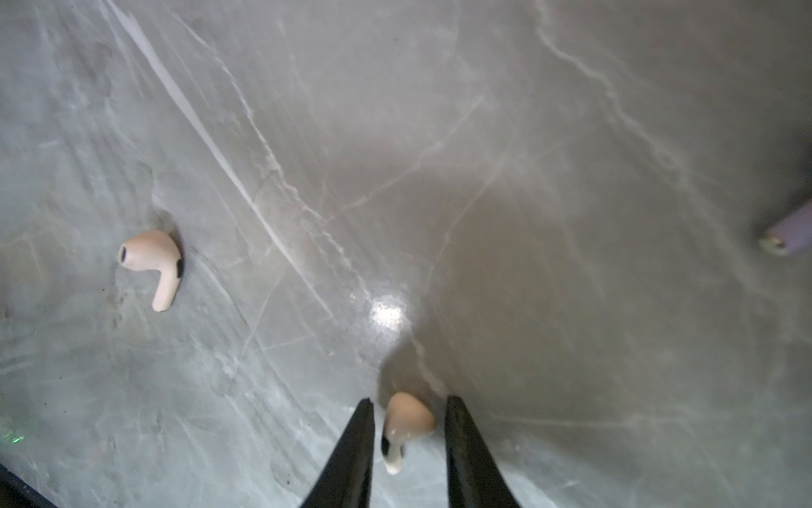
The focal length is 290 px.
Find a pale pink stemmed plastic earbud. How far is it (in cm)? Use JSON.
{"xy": [150, 251], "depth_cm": 10.4}
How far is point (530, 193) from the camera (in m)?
0.079
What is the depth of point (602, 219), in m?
0.076
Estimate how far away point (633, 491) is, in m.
0.088
